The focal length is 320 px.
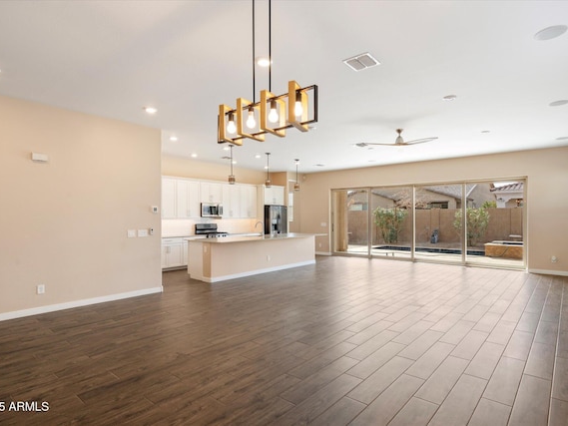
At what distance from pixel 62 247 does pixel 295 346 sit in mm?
3860

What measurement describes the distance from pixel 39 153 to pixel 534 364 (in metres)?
6.49

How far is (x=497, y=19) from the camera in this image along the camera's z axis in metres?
2.56

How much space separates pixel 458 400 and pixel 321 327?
69.6 inches

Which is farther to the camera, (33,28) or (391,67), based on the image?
(391,67)

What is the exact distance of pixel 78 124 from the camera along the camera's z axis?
508 centimetres

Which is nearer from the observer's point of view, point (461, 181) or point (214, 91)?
point (214, 91)

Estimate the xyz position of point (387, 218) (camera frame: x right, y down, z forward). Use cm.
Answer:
(339, 19, 1026)

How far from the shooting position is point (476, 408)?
2.20 metres

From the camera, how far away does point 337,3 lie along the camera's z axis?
2.42m

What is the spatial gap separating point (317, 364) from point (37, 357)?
273 cm

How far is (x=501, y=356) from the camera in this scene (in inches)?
118

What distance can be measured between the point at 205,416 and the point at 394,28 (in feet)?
11.1

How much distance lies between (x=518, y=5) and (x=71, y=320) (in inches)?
230

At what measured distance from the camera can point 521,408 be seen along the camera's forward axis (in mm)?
2188

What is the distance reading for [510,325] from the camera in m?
3.84

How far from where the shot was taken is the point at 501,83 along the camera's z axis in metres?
3.78

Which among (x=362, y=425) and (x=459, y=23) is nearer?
(x=362, y=425)

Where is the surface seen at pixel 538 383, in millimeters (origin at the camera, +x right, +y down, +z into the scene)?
(2069, 1386, 2511)

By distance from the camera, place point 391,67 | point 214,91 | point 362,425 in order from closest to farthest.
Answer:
point 362,425 → point 391,67 → point 214,91

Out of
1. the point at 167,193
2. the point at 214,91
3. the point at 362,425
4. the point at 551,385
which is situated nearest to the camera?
the point at 362,425

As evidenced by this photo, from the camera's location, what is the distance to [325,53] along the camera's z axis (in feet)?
10.4

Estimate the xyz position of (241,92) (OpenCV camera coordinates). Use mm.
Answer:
(-560, -1590, 4225)
